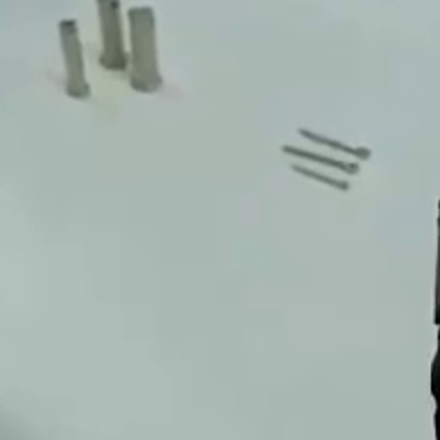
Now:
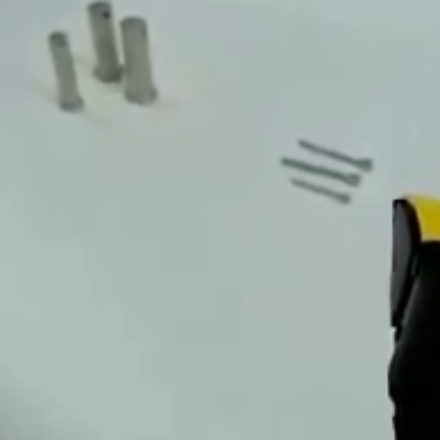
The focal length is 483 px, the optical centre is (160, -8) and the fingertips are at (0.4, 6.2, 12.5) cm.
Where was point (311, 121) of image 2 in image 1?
[312, 111]
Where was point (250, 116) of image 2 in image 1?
[252, 105]
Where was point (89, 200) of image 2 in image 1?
[96, 185]
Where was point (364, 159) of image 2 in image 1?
[361, 149]
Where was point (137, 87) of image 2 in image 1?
[142, 74]
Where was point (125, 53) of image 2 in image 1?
[132, 42]
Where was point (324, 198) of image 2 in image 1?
[323, 185]
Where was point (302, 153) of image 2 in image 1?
[303, 141]
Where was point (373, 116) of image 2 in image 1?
[371, 110]
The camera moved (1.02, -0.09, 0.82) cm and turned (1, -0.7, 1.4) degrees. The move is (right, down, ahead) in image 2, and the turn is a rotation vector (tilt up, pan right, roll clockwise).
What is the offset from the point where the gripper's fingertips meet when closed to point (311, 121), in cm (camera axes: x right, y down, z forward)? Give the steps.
Same point in image 1: (312, 111)
Lens distortion: significant, but it mostly cancels in the depth
With the camera's turn undone = (312, 111) rotated by (-1, 0.7, -1.4) degrees = (322, 117)
Disparity in x = 322 − 311 = 11 px
Pixels from centre = 322 − 160 = 162 px
Depth = (focal length × move right − pixels from centre × move ahead) / disparity = (483 × 1.02 − 162 × 0.82) / 11 = (492.66 − 132.84) / 11 = 359.82 / 11 = 32.7 cm
Right of the camera ≈ 10.9 cm
Down from the camera ≈ 9.3 cm
From the fingertips = (right, down, depth) − fingertips = (10.9, 9.3, 32.7) − (0.4, 6.2, 12.5) = (10.5, 3.1, 20.2) cm
If I closed now, would that point be between the fingertips? no
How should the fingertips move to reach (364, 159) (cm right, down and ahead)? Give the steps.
Same point in image 1: (361, 149)
Lens distortion: too large to triangulate
Depth ≈ 28.2 cm
Right of the camera ≈ 13.3 cm
Down from the camera ≈ 11.0 cm
From the fingertips = (right, down, depth) − fingertips = (13.3, 11.0, 28.2) − (0.4, 6.2, 12.5) = (12.9, 4.8, 15.7) cm
If I closed now, would that point be between the fingertips? no
